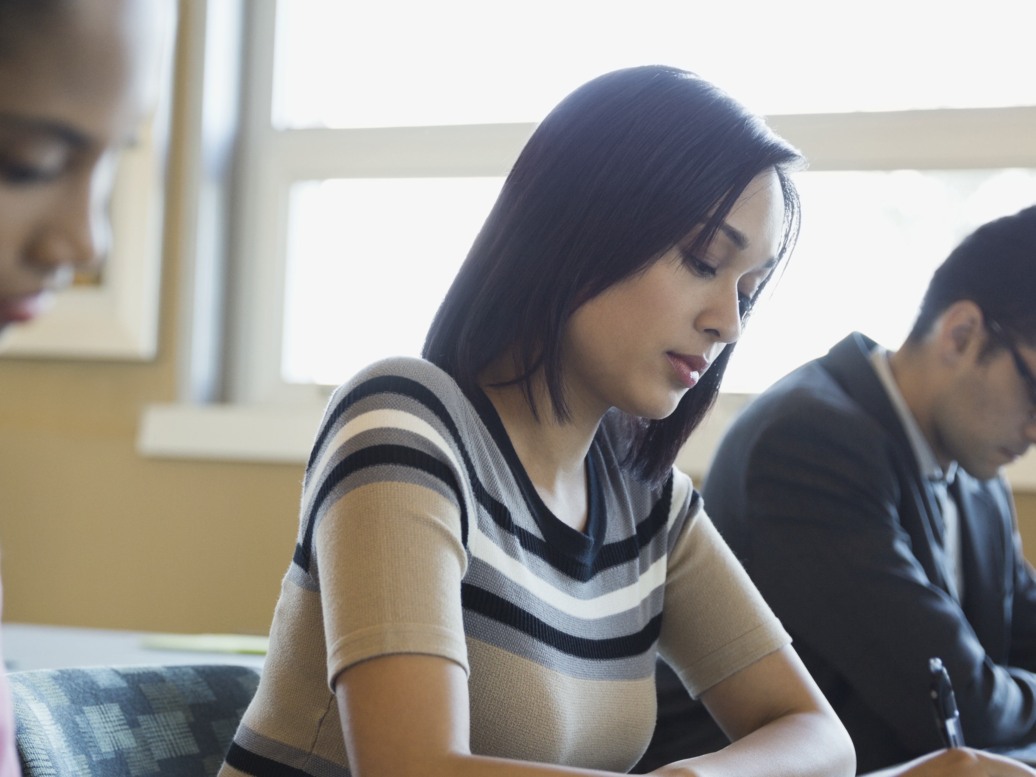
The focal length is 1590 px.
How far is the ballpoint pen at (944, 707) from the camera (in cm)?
144.7
